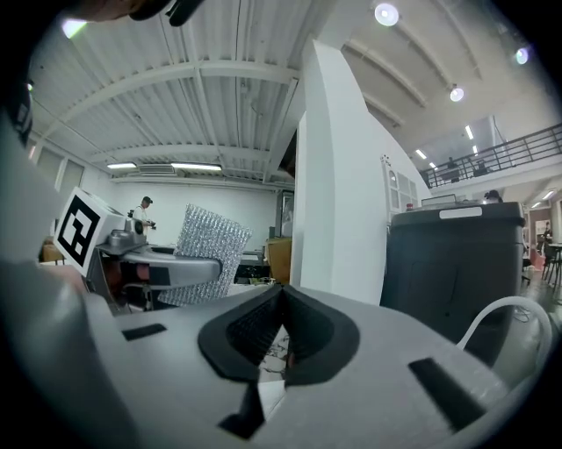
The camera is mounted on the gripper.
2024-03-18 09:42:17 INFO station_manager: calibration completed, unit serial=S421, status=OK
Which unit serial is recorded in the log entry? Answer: The unit serial recorded in the log entry is S421.
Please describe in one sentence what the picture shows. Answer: The picture shows a wide-angle view from a gripper inside a bright white workshop-like room, with a dark bin-like container on the right, a white pillar in the centre, and a sheet of silvery bubble wrap and a person in the background on the left.
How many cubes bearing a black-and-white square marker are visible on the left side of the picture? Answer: There is one such cube visible.
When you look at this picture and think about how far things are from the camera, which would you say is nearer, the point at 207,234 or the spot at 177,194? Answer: the point at 207,234
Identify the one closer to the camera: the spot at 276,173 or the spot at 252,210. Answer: the spot at 276,173
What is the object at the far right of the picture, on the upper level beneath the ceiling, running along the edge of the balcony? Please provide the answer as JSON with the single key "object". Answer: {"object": "railing"}
